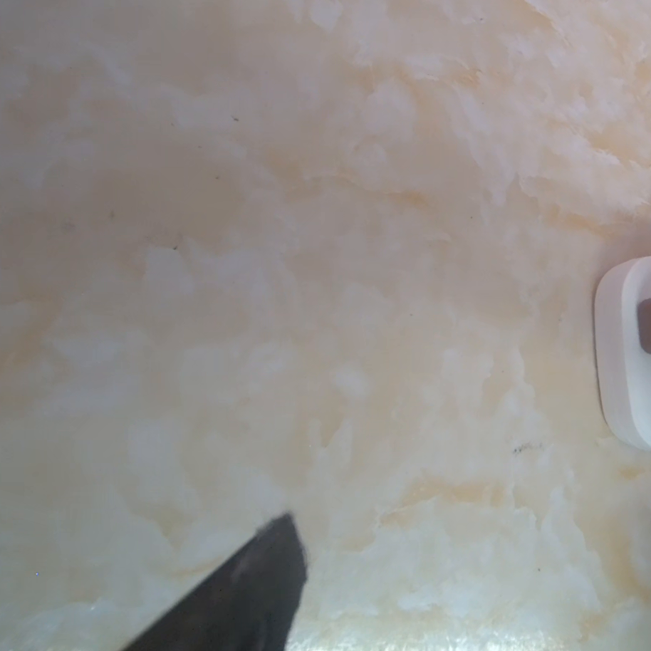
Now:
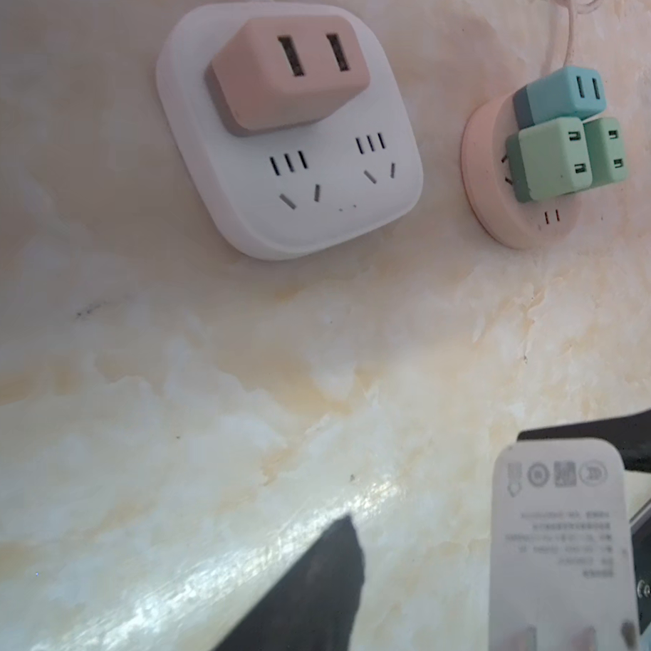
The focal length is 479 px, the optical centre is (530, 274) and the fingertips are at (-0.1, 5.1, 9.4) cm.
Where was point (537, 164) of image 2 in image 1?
out of view
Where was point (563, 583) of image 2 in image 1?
out of view
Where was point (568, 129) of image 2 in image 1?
out of view
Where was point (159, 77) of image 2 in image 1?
[599, 295]
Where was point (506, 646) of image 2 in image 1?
out of view
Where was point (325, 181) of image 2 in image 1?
out of view
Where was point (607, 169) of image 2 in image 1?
out of view
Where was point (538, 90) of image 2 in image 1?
out of view
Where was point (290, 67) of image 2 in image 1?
out of view
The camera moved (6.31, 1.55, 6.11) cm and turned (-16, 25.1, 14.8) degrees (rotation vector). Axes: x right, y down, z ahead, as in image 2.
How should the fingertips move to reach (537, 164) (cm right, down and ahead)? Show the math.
Match in image 1: out of view, so can't triangulate
Depth: about 29.2 cm
Right of the camera: about 0.4 cm
Down from the camera: about -6.3 cm
Offset = (right, down, depth) - fingertips = (0.4, -6.3, 29.2) - (-0.1, 5.1, 9.4) = (0.5, -11.4, 19.8) cm
If I closed now, would that point be between the fingertips? no
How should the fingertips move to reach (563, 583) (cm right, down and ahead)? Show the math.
Match in image 1: out of view, so can't triangulate
Depth: about 10.3 cm
Right of the camera: about 0.7 cm
Down from the camera: about 6.2 cm
Offset = (right, down, depth) - fingertips = (0.7, 6.2, 10.3) - (-0.1, 5.1, 9.4) = (0.8, 1.1, 0.9) cm
If I closed now, would that point be between the fingertips? maybe
